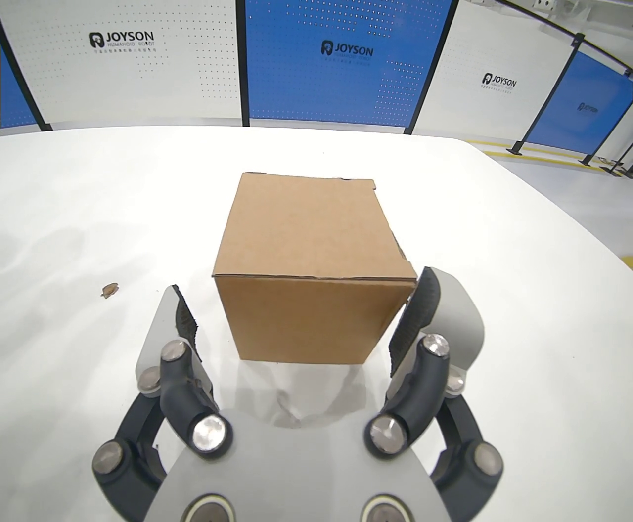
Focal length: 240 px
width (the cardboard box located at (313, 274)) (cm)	8
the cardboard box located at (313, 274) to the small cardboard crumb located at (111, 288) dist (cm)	18
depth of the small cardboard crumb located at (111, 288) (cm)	18
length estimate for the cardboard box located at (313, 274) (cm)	11
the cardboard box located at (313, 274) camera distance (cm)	9
